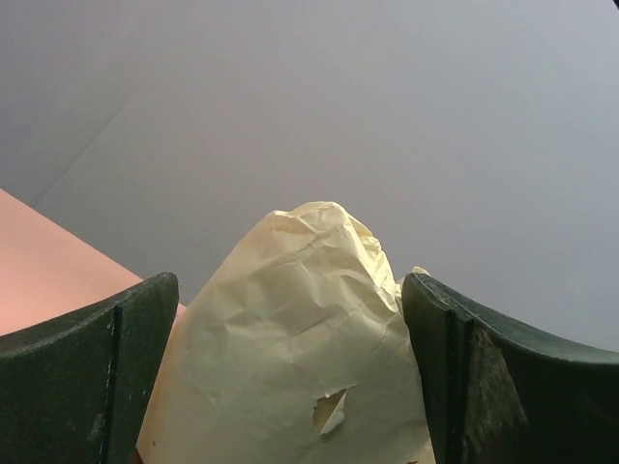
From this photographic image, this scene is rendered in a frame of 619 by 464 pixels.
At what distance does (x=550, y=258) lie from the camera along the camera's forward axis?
0.547 meters

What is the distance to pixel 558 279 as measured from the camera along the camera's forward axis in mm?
559

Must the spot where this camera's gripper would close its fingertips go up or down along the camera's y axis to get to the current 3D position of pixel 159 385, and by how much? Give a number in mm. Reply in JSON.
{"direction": "down", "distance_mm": 32}

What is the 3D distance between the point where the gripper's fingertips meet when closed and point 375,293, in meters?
0.041

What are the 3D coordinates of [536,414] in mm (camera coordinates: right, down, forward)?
(39, 31, 65)

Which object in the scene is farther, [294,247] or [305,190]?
[305,190]

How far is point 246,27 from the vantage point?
37.8 centimetres

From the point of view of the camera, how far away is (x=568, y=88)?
19.06 inches

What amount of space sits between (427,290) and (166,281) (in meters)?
0.090

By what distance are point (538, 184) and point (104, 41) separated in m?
0.539

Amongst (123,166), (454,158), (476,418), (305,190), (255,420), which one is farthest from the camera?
(454,158)

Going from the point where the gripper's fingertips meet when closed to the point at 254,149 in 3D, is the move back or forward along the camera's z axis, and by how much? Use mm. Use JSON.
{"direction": "forward", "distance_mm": 262}

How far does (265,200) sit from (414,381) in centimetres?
33.8

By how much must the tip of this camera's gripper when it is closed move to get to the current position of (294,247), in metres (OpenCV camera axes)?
(0.003, -0.013, -0.022)

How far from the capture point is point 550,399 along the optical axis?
61mm

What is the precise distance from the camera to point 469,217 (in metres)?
0.502

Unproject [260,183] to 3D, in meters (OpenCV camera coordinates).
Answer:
(-0.055, -0.058, 0.425)

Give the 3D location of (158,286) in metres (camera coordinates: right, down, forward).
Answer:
(-0.051, 0.017, 0.127)

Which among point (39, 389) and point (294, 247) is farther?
point (294, 247)

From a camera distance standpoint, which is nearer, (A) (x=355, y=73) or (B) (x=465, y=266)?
(A) (x=355, y=73)

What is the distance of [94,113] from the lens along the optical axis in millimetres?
369

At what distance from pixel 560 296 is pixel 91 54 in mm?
675

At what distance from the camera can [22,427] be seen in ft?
0.218

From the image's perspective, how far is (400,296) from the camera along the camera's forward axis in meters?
0.130

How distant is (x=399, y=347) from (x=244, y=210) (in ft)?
1.105

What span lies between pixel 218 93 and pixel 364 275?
1.078 ft

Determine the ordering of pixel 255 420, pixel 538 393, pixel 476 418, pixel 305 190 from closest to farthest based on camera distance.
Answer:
pixel 538 393 < pixel 476 418 < pixel 255 420 < pixel 305 190
